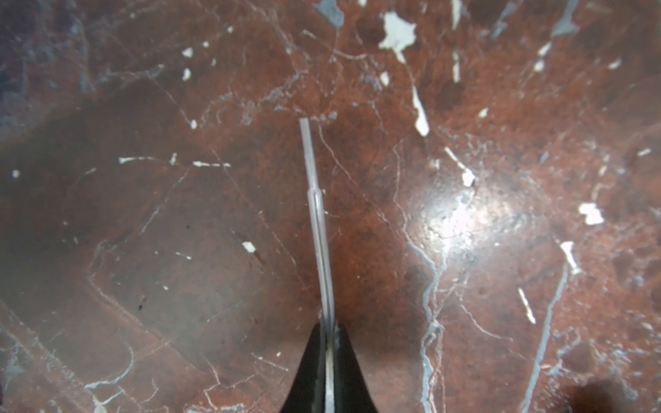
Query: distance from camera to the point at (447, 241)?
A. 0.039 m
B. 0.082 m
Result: B
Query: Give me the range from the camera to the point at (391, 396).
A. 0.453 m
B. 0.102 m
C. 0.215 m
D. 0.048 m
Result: B
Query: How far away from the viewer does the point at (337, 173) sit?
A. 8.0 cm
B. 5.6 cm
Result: A
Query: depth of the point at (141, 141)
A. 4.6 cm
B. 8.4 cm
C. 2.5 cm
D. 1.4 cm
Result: B
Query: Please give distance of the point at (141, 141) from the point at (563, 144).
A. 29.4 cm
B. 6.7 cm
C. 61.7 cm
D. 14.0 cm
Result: D
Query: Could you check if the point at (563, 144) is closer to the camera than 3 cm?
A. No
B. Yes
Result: A
